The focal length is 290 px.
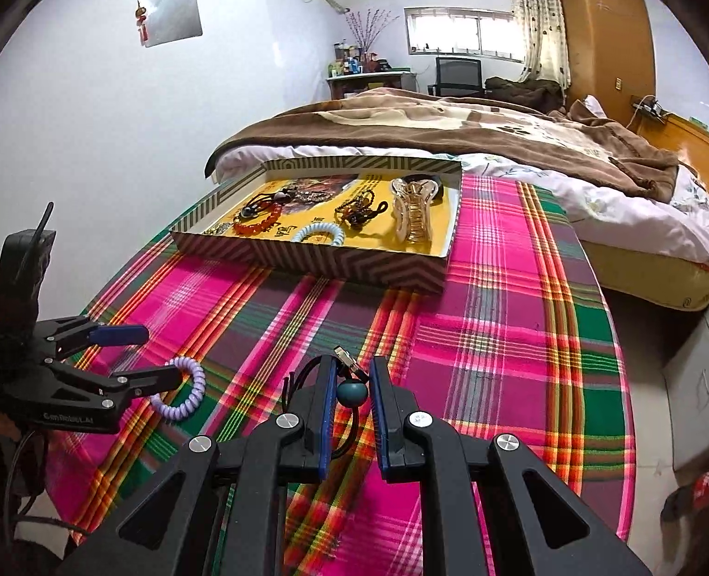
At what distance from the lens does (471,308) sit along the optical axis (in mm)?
202

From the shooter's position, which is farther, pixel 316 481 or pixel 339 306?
pixel 339 306

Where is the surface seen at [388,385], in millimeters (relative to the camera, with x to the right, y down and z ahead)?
(12, 35, 98)

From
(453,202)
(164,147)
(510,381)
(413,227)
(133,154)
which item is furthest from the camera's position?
(164,147)

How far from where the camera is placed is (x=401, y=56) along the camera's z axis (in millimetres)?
2070

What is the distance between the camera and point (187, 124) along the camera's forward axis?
1189 mm

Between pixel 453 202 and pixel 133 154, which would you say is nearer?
pixel 453 202

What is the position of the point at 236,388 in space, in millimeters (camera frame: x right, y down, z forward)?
(-80, 68, 172)

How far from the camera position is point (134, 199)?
3.451ft

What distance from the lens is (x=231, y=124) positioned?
1.462 meters

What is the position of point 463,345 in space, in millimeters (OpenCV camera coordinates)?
(74, 38, 179)

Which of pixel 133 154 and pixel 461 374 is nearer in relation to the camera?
pixel 461 374

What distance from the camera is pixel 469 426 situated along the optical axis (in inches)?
5.41

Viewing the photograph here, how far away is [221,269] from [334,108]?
1.051 m

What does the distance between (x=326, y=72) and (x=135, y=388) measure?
2.883m

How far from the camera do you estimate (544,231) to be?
266mm

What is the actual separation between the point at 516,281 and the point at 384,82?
8.869ft

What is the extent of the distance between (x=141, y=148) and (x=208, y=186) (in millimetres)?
517

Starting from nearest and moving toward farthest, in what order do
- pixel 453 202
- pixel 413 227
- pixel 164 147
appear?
1. pixel 413 227
2. pixel 453 202
3. pixel 164 147

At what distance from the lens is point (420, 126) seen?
85.0cm

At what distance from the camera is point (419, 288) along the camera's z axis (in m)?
0.218

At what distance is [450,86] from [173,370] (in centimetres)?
286.2

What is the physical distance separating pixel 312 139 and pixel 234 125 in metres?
1.129
